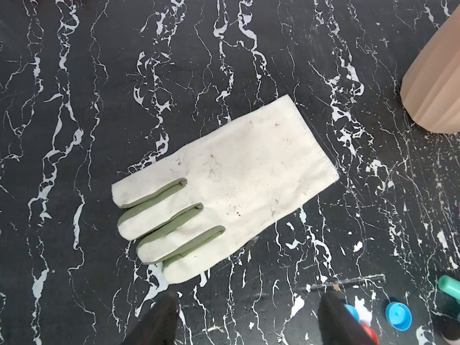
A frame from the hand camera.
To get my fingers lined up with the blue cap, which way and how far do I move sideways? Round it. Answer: Right 17 centimeters.
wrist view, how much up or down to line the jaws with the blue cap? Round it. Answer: Down 18 centimeters.
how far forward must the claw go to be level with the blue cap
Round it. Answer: Roughly 11 centimeters.
